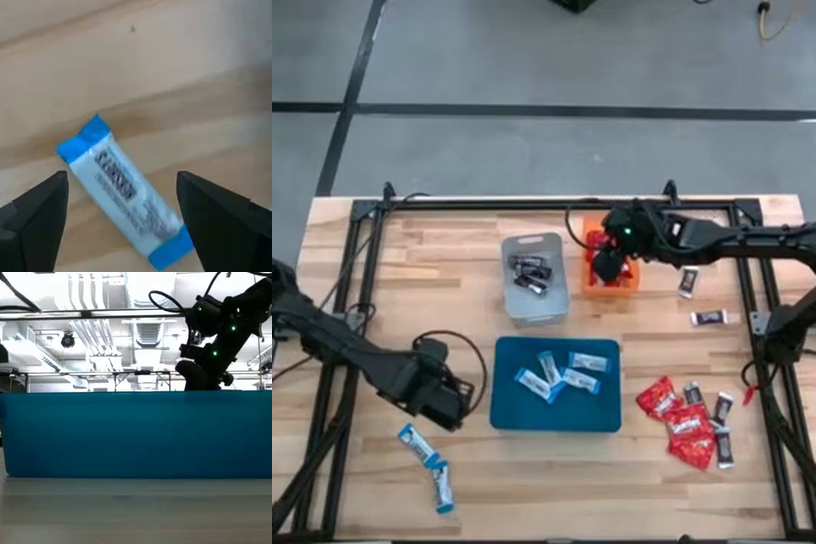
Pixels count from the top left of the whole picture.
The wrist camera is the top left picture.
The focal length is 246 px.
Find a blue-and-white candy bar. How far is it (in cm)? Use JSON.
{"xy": [122, 198], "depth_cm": 14.2}
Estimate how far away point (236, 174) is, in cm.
14.5
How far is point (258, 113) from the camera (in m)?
0.140
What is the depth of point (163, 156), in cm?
14.6
